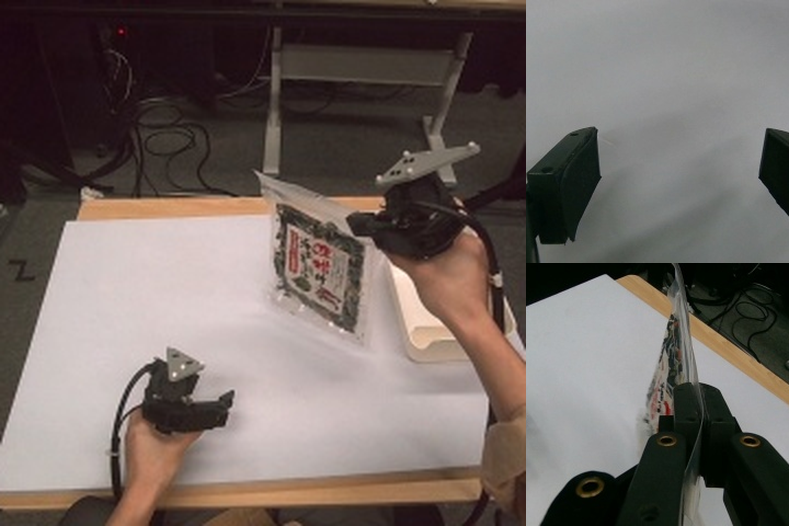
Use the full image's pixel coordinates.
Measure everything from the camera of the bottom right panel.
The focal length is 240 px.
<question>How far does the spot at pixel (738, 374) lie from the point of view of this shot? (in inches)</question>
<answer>17.8</answer>
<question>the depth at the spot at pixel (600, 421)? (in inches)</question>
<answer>15.1</answer>
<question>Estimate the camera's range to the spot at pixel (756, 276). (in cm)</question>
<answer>166.2</answer>
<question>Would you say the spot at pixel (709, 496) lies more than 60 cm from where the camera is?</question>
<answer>no</answer>
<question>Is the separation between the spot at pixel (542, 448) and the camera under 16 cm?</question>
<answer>no</answer>
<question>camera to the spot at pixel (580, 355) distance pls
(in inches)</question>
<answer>17.8</answer>
